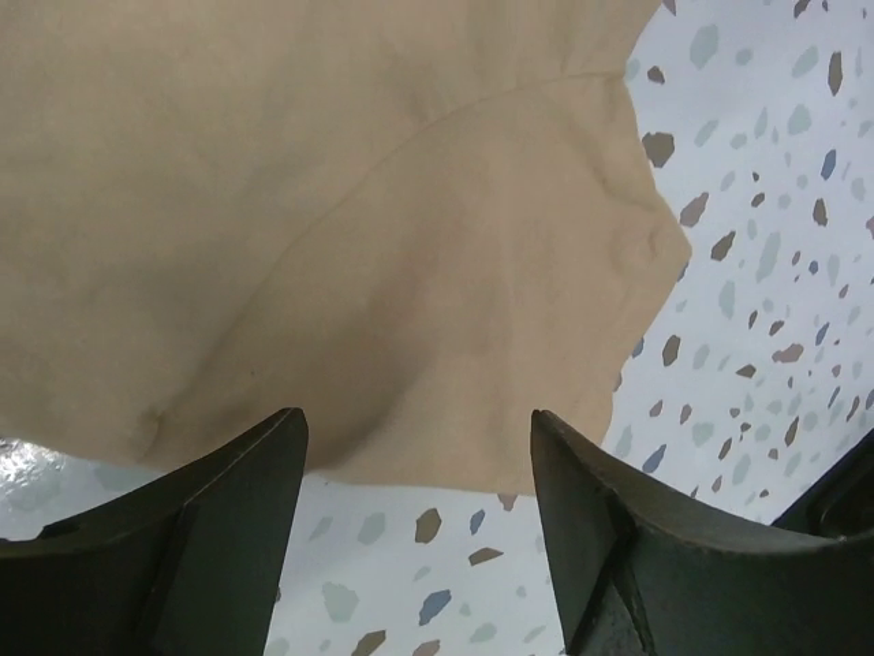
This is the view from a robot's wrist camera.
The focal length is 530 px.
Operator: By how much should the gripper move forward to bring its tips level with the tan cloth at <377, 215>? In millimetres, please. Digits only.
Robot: 65
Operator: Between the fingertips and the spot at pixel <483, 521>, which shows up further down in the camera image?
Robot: the spot at pixel <483, 521>
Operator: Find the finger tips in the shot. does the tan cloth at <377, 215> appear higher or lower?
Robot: higher
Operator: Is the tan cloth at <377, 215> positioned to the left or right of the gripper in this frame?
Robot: left
